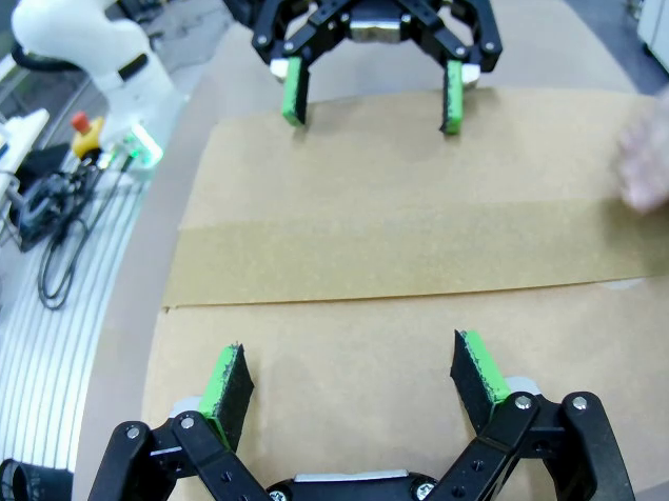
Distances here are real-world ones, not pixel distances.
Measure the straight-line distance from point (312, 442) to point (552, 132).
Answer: 20.3 cm
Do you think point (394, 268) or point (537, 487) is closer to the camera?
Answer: point (537, 487)
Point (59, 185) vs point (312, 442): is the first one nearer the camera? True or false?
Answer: false
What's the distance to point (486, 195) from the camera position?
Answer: 17.4 cm
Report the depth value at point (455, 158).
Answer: 19.0 cm
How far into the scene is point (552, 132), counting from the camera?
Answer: 19.0 cm
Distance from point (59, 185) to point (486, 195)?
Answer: 76.8 cm
